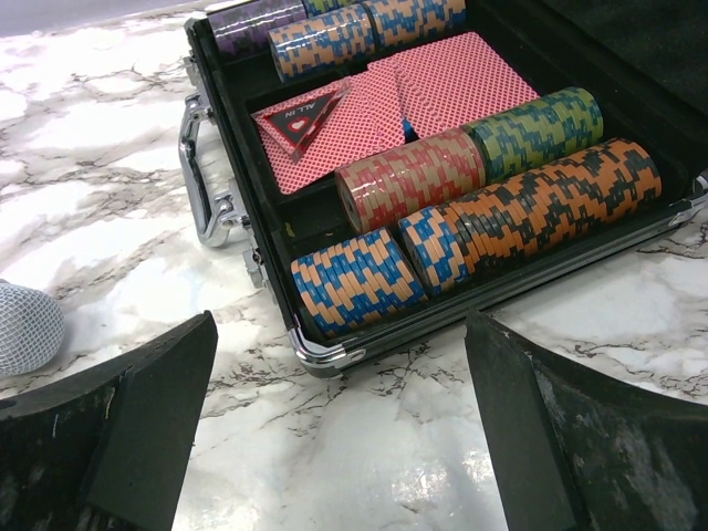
Prompt: How far away does the spot at pixel column 531, row 250 sit from the point where this was shot, in millimetres? No need to be exact. Return JSON.
Response: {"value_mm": 195}

Prompt: Do you think the spot at pixel column 195, row 379 or the spot at pixel column 145, row 53 is closer to the camera? Return JSON.
Response: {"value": "spot at pixel column 195, row 379"}

Prompt: Tell me how far into the scene the spot at pixel column 55, row 325 sits, measured from the camera. Give it in millimetres. No need to be exact. Return JSON.
Response: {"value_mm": 211}

Prompt: Give me the range from the camera to the spot at pixel column 71, row 116. Give it in millimetres. No need to be exact. Return JSON.
Response: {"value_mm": 336}

Prompt: What's the depth to the spot at pixel column 189, row 241, in millimetres? No need to be exact. Return JSON.
Response: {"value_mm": 258}

